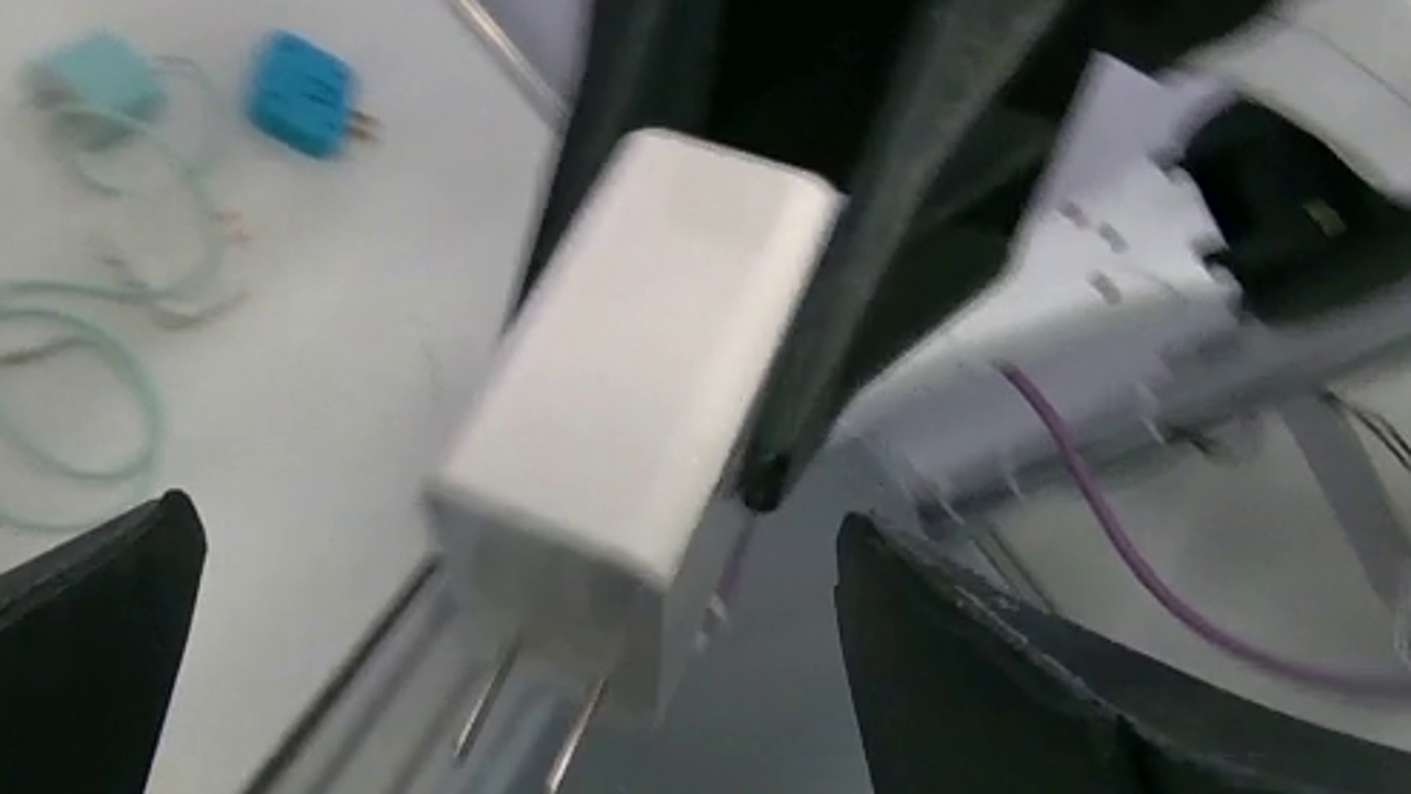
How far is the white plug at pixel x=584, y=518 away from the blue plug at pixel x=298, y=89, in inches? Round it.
It comes to 21 inches.

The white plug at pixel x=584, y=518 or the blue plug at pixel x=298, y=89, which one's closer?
The white plug is nearer the lens.

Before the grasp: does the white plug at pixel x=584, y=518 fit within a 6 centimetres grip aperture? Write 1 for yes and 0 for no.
1

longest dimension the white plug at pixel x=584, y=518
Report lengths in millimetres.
Probably 68 millimetres.

